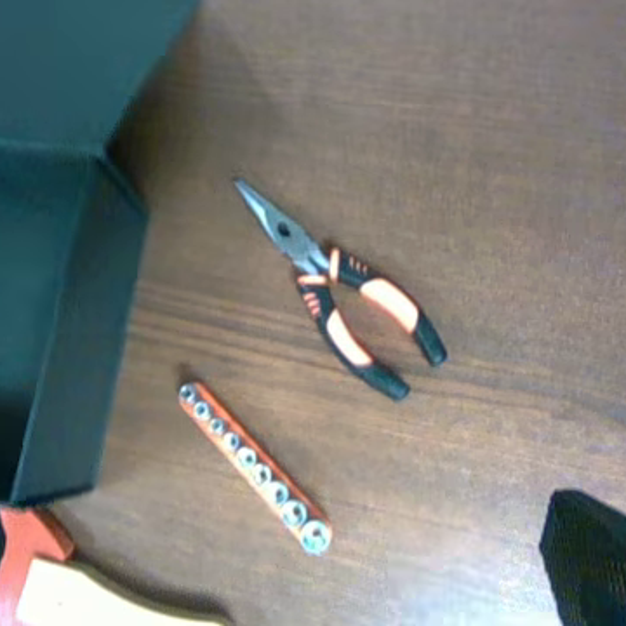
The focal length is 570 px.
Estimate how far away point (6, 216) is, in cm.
38.6
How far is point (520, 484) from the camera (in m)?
0.315
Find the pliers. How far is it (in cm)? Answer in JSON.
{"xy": [329, 268], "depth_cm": 33.9}
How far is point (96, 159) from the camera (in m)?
0.299
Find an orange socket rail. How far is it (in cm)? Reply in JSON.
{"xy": [298, 512], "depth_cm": 31.1}
